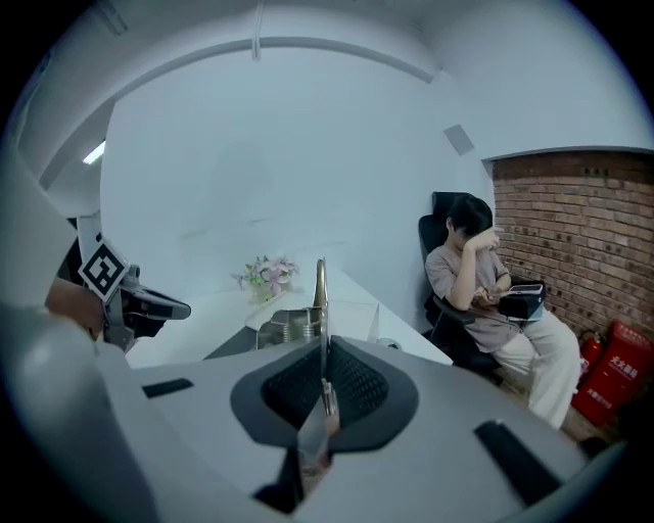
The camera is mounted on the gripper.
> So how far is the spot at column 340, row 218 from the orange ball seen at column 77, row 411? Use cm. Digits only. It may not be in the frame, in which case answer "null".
null
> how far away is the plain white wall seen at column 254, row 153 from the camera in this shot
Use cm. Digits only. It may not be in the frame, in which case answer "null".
55.5
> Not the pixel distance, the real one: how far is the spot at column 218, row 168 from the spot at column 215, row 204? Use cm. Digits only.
16.6
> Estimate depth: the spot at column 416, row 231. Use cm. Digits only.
85.6
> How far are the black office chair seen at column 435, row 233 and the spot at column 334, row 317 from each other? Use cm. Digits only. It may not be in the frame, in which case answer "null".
85.7
